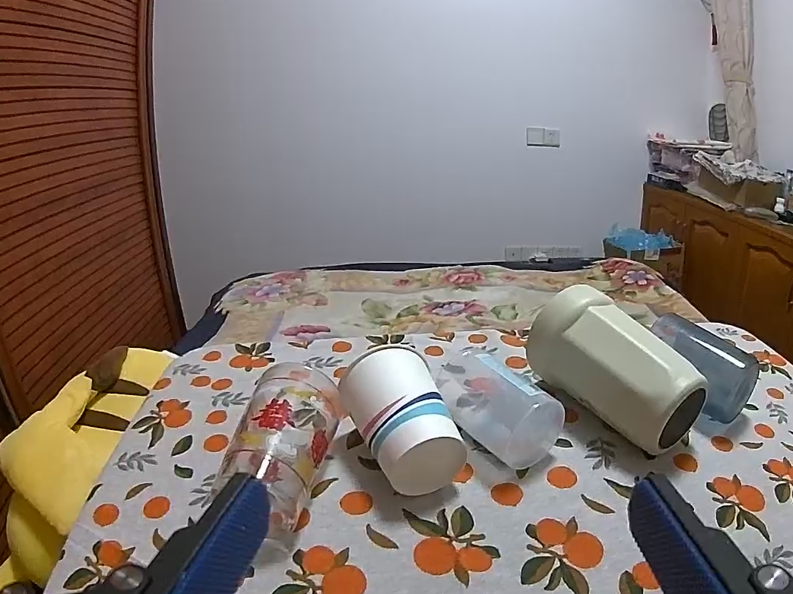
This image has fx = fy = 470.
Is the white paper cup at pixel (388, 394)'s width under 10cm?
yes
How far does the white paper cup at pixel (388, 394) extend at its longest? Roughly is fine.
10cm end to end.
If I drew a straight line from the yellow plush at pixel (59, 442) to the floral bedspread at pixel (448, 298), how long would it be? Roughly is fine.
That's roughly 106cm.
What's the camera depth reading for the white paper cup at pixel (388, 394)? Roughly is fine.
Its depth is about 29cm.
